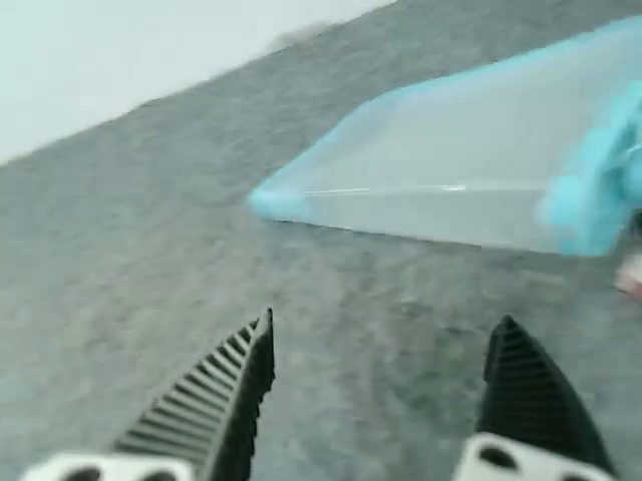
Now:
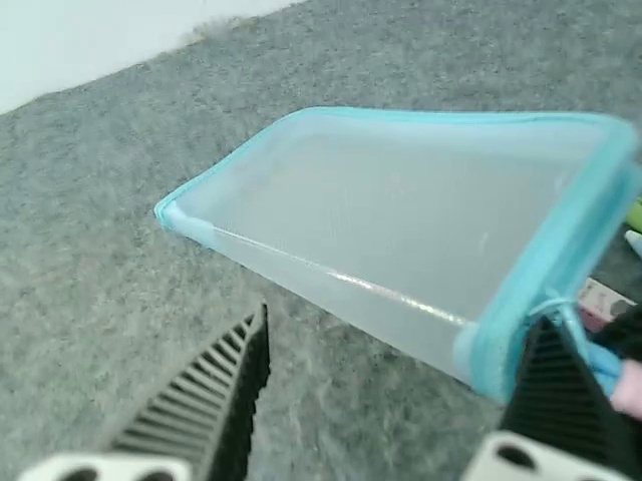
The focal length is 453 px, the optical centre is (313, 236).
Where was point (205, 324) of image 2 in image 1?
[285, 297]
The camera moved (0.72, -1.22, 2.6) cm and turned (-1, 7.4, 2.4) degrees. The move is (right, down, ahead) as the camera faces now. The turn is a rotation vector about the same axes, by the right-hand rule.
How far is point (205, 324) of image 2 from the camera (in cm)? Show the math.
Match in image 1: (285, 297)
Lens distortion: small
Corrected for the turn = (285, 297) rotated by (1, -7.4, -2.4) degrees = (228, 292)
Parallax in y = 292 - 324 = -32 px
Pixels from centre = 292 - 236 = 56 px
Depth = (focal length * move down - pixels from centre * move ahead) / parallax = (453 * (-1.22) - 56 * 2.6) / (-32) = (-552.66 - 145.6) / (-32) = -698.26 / (-32) = 21.8 cm
